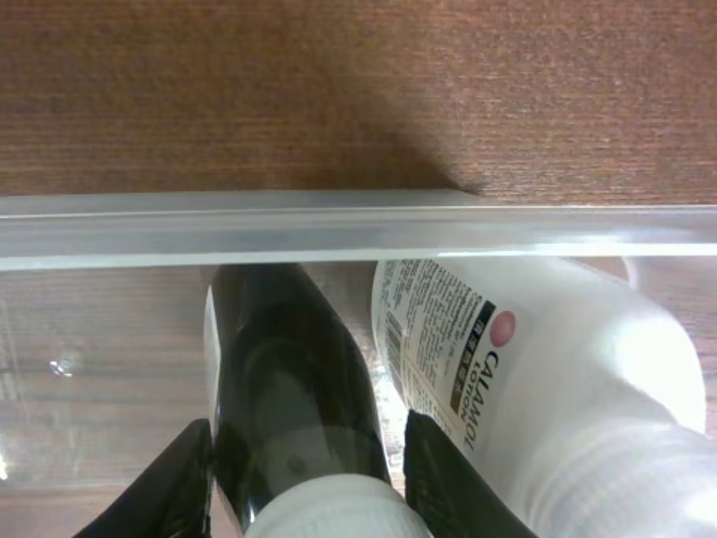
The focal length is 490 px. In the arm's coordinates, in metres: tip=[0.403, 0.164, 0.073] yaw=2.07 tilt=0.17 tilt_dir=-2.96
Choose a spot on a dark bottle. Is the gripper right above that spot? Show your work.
Dark bottle: at (296, 420)
Going straight down, the gripper lands at: (278, 305)
Error right in the picture: about 0.001 m
Error up in the picture: about 0.011 m (as if seen from straight overhead; perspective puts the point's pixel below the landing spot)
Picture right, in the arm's axes = (cos(yaw), sin(yaw)) = (cos(2.07), sin(2.07)) = (-0.479, 0.878)
Picture up, in the arm's axes = (-sin(yaw), cos(yaw)) = (-0.878, -0.479)
Move = error right * picture right + error up * picture up = 0.001 * (-0.479, 0.878) + 0.011 * (-0.878, -0.479) = (-0.010, -0.004) m
New position = tip + move = (0.403, 0.164) + (-0.010, -0.004) = (0.393, 0.160) m
Distance to move = sqrt((-0.010)^2 + (-0.004)^2) = 0.011 m
Lined up (within 0.02 m)? 0.011 < 0.02, so yes
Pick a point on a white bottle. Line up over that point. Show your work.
White bottle: at (544, 360)
Going straight down, the gripper lands at: (278, 305)
Error right in the picture: about 0.040 m
Error up in the picture: about 0.025 m (as if seen from straight overhead; perspective puts the point's pixel below the landing spot)
Picture right, in the arm's axes = (cos(yaw), sin(yaw)) = (cos(2.07), sin(2.07)) = (-0.479, 0.878)
Picture up, in the arm's axes = (-sin(yaw), cos(yaw)) = (-0.878, -0.479)
Move = error right * picture right + error up * picture up = 0.040 * (-0.479, 0.878) + 0.025 * (-0.878, -0.479) = (-0.041, 0.023) m
New position = tip + move = (0.403, 0.164) + (-0.041, 0.023) = (0.362, 0.187) m
Distance to move = sqrt((-0.041)^2 + 0.023^2) = 0.047 m
Already lined up (within 0.02 m)? 0.047 >= 0.02, so no
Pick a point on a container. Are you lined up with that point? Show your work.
Container: at (14, 372)
Going straight down, the gripper lands at: (278, 305)
Error right in the picture: about -0.096 m
Error up in the picture: about -0.025 m
Picture right, in the arm's axes = (cos(yaw), sin(yaw)) = (cos(2.07), sin(2.07)) = (-0.479, 0.878)
Picture up, in the arm's axes = (-sin(yaw), cos(yaw)) = (-0.878, -0.479)
Move = error right * picture right + error up * picture up = -0.096 * (-0.479, 0.878) + (-0.025) * (-0.878, -0.479) = (0.068, -0.072) m
New position = tip + move = (0.403, 0.164) + (0.068, -0.072) = (0.471, 0.092) m
Distance to move = sqrt(0.068^2 + (-0.072)^2) = 0.099 m
Lined up (within 0.02 m)? 0.099 >= 0.02, so no
